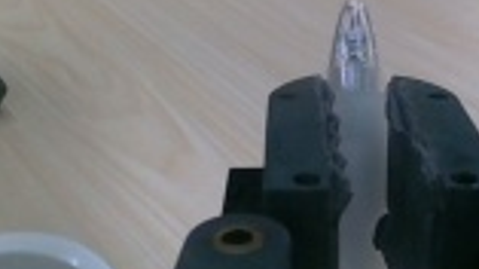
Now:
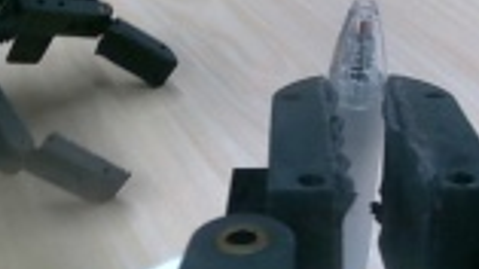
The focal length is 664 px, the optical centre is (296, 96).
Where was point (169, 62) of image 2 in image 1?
out of view
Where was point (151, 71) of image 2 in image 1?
out of view
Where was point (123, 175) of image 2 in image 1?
out of view
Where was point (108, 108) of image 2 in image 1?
out of view
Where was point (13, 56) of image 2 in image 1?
out of view
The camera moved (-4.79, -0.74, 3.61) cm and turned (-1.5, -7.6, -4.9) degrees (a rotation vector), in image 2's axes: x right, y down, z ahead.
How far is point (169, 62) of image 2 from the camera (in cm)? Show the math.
Match in image 1: out of view, so can't triangulate
Depth ~ 35.1 cm
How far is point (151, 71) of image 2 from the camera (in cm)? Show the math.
Match in image 1: out of view, so can't triangulate
Depth ~ 35.5 cm
